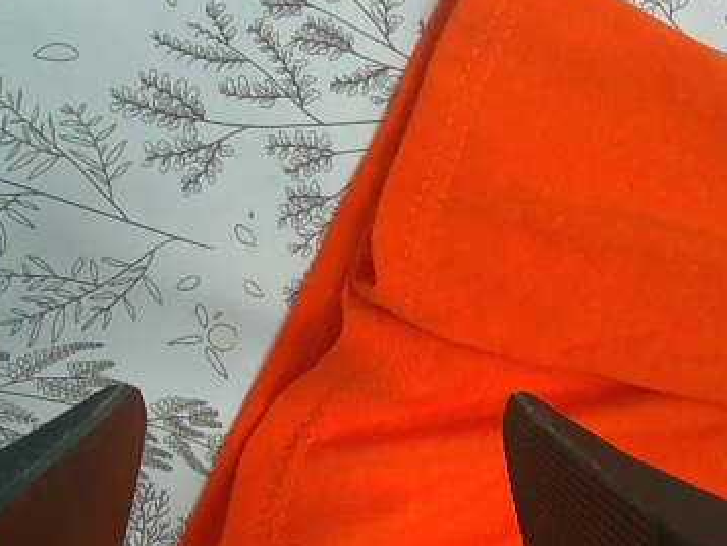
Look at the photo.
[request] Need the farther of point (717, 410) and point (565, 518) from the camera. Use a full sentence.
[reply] As for point (717, 410) and point (565, 518), the farther away is point (717, 410).
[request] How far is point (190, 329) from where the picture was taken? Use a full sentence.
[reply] As far as I can tell, point (190, 329) is 22.0 centimetres from the camera.
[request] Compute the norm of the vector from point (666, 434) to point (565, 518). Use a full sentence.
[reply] Point (565, 518) lies at a distance from point (666, 434) of about 15.4 centimetres.
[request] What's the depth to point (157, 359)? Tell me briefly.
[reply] Point (157, 359) has a depth from the camera of 21.9 centimetres.
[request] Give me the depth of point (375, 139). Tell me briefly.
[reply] Point (375, 139) has a depth from the camera of 22.8 centimetres.
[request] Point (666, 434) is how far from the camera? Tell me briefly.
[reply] Along the camera's viewing axis, point (666, 434) is 24.7 centimetres out.
